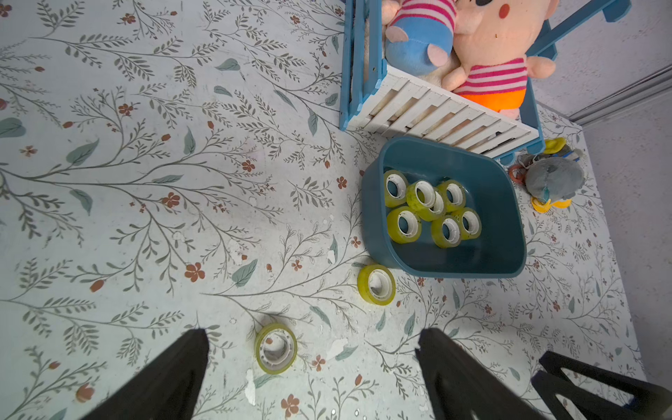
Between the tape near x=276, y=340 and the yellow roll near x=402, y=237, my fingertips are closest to the tape.
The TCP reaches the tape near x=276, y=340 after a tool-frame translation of 1.8 inches to the left, 5.8 inches down and 4.1 inches forward.
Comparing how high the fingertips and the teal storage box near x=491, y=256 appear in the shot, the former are lower.
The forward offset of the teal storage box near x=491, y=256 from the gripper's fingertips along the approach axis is 9.5 inches.
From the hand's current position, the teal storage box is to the right.
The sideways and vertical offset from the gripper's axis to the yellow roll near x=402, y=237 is 4.6 inches to the right and 3.8 inches down.
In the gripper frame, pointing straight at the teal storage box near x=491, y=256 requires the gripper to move down.
